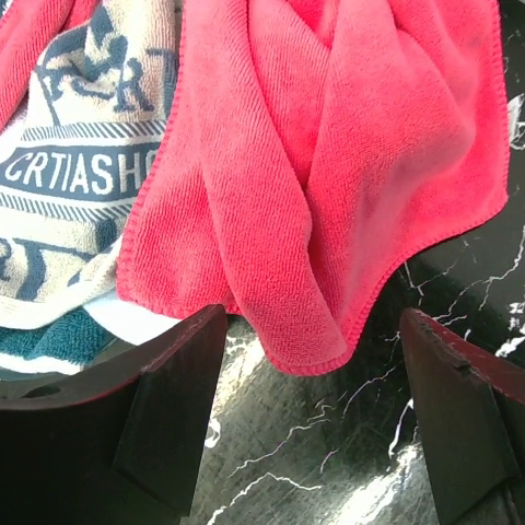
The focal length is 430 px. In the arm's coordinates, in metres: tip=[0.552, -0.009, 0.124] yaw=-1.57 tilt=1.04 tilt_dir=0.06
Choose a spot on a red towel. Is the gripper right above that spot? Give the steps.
Red towel: pixel (335, 142)
Where the gripper would land: (318, 323)
Offset right in the picture ≈ 0.008 m
Offset up in the picture ≈ 0.064 m
Picture right, in the arm's axes = (cos(yaw), sin(yaw)) = (cos(-1.57), sin(-1.57)) = (0.001, -1.000)
Picture up, in the arm's axes = (-sin(yaw), cos(yaw)) = (1.000, 0.001)
Move = offset right × picture right + offset up × picture up = 0.008 × (0.001, -1.000) + 0.064 × (1.000, 0.001) = (0.064, -0.008) m
New position = tip + move = (0.552, -0.009) + (0.064, -0.008) = (0.616, -0.017) m
Distance to move = √(0.064² + (-0.008)²) = 0.064 m
Lined up (within 0.02 m)? 0.064 ≥ 0.02, so no
